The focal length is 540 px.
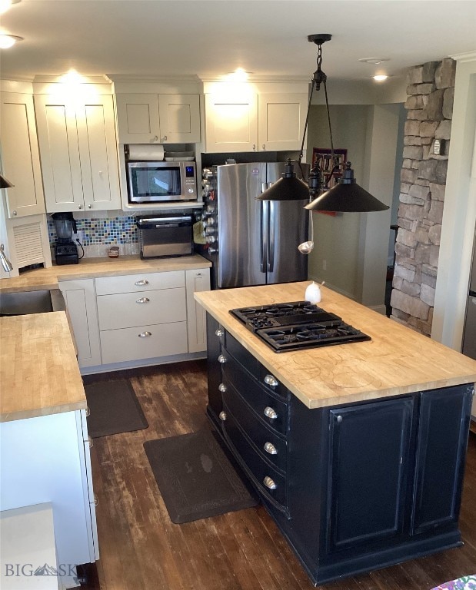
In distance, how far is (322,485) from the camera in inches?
90.4

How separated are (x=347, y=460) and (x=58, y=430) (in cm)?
122

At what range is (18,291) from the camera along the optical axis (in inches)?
156

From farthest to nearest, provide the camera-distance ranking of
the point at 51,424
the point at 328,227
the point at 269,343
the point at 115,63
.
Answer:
the point at 328,227, the point at 115,63, the point at 269,343, the point at 51,424

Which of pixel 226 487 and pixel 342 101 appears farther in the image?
pixel 342 101

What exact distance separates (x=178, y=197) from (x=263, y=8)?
267cm

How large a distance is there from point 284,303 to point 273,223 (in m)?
1.38

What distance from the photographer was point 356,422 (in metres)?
2.28

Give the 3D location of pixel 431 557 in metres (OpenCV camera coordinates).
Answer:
(0.91, 1.24, 2.55)

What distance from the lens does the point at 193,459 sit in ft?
11.1

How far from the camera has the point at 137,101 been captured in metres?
4.36

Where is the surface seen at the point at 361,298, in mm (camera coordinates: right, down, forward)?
(1338, 38, 5891)

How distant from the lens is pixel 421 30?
2.59m

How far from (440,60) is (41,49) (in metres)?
2.51

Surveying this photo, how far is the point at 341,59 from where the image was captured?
11.5ft

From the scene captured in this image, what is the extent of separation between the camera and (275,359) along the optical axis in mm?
2521

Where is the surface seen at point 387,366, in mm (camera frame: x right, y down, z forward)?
(667, 321, 2420)

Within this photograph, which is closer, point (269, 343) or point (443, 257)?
point (269, 343)

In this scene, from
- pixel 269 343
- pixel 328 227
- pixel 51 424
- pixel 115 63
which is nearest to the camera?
pixel 51 424

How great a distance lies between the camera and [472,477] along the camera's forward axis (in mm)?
3154

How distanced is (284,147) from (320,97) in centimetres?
106

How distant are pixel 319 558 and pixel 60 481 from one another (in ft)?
3.85

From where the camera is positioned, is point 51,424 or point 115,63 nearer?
point 51,424
